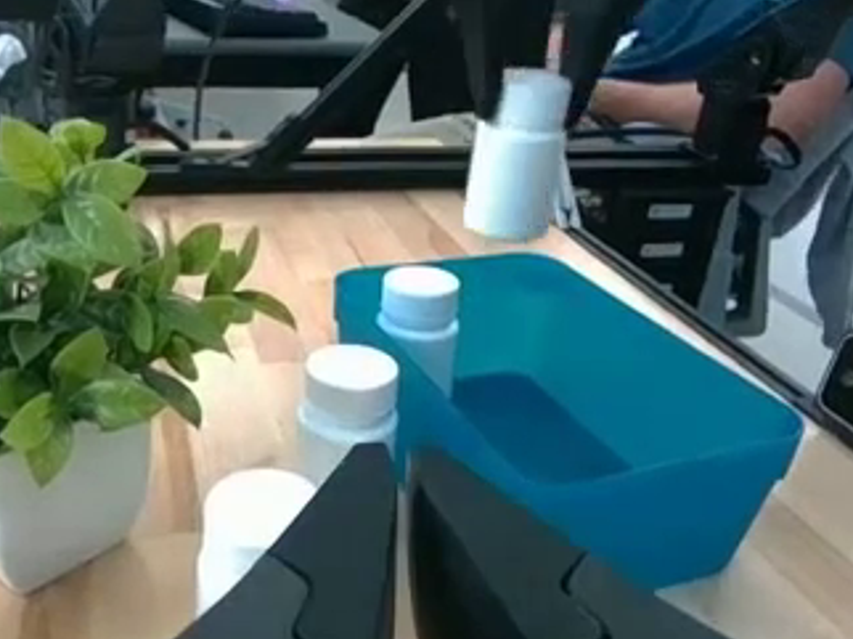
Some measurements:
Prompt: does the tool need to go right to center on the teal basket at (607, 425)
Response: yep

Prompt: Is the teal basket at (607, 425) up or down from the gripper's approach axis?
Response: Go down.

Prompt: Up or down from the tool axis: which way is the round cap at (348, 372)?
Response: It's down in the gripper's frame.

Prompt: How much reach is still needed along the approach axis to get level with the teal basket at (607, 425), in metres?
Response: About 0.297 m, forward only.

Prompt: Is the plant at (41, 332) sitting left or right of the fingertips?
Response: I'm going with left.

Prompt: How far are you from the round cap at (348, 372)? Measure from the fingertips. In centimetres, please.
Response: I'd put it at 21.7 cm.

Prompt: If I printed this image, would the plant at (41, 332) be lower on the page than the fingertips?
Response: Nope.

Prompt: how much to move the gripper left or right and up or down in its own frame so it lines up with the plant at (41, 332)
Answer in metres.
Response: The gripper should go 0.093 m to the left and 0.030 m down.

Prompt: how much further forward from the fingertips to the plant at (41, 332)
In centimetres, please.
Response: About 13.8 cm.

